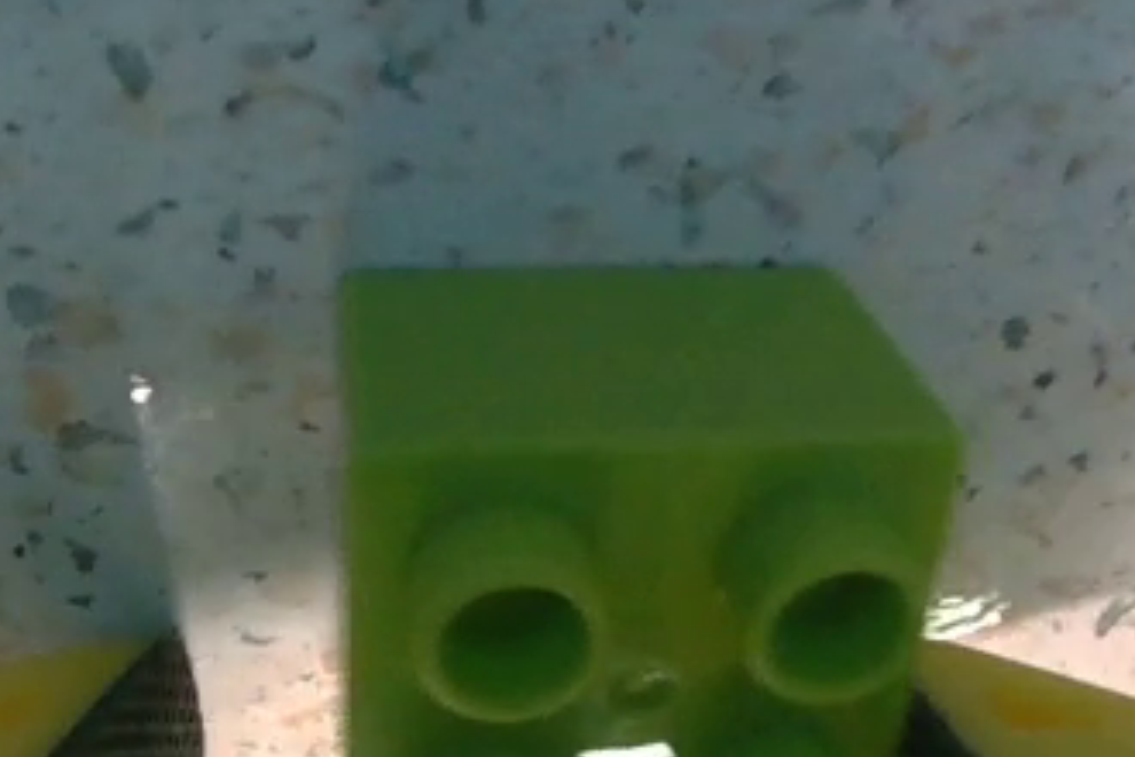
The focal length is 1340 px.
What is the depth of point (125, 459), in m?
0.084
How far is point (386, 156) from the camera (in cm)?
7.7
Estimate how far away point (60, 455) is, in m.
0.083
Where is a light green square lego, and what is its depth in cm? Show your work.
Location: (651, 497)
Endpoints: (347, 608), (921, 604)
Size in the image = sqrt((921 - 347)**2 + (608 - 604)**2) = 574 px
Actual size ~ 3.0 cm
Depth = focal length * actual size / size in the image = 1340 * 3.0 / 574 = 7.0 cm
